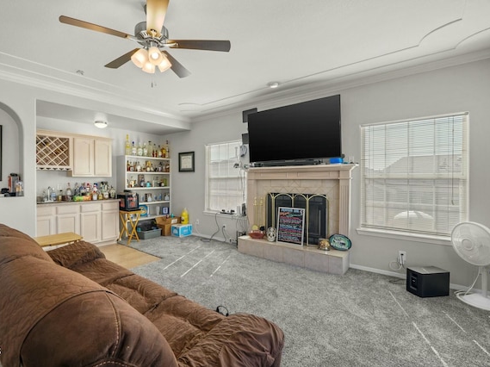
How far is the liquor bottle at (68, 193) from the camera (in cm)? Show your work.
Opposite edges: (67, 182), (69, 201)
Actual size ≈ 35.7 cm
Size in pixels = √((69 − 67)² + (201 − 182)²) = 19 px
Focal length ≈ 250 px
Depth = focal length × actual size / size in pixels = 250 × 35.7 / 19 = 469.7 cm
